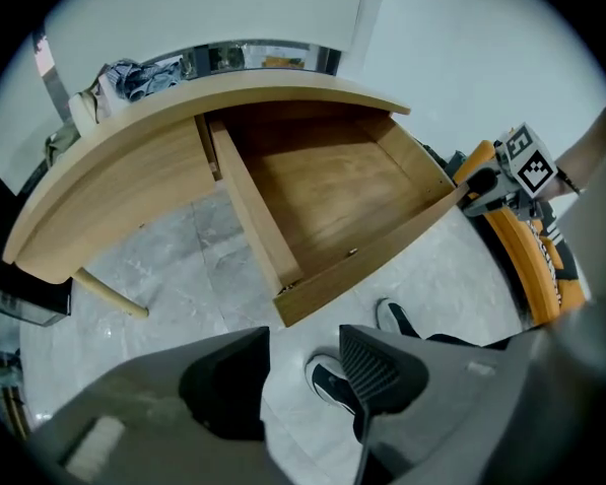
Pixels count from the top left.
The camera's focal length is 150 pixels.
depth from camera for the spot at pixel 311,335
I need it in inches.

15.6

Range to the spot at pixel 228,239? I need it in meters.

0.513

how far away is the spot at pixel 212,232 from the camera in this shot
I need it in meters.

0.518

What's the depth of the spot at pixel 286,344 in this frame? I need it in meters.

0.376

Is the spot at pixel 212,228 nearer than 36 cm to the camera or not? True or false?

false

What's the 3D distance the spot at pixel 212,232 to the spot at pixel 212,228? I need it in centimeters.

1.9

